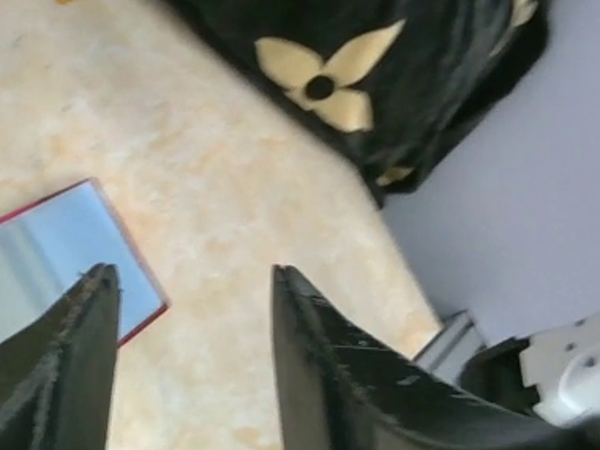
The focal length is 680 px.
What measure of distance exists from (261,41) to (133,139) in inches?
7.87

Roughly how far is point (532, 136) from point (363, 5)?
10.97 inches

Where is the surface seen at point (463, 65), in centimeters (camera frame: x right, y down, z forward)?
(16.4, -16.4, 72.5)

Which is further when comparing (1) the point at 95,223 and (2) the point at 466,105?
(2) the point at 466,105

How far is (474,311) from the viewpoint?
86.6 cm

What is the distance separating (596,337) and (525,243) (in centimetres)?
36.2

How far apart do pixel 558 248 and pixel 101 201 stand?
563 mm

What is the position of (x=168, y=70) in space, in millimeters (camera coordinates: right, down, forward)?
(-119, -139, 598)

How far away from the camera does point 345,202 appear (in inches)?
29.80

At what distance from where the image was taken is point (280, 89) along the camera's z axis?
70.3 centimetres

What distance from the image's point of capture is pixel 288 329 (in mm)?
117

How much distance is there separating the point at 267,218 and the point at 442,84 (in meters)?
0.25

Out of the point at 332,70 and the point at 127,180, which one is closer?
the point at 127,180

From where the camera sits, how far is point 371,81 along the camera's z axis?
0.70 meters

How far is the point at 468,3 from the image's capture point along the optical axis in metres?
0.68

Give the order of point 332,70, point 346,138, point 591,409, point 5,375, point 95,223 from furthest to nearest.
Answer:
point 346,138, point 332,70, point 591,409, point 95,223, point 5,375

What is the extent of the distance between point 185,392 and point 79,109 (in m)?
0.21

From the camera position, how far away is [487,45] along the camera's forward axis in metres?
0.72

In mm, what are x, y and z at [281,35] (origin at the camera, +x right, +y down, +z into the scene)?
(-19, -182, 651)

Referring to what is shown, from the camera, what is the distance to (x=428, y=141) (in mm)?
808

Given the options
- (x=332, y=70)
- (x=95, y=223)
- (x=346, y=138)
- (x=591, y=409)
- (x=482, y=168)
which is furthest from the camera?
(x=482, y=168)

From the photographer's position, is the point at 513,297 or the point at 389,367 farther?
the point at 513,297

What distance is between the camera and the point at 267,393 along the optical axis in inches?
20.01
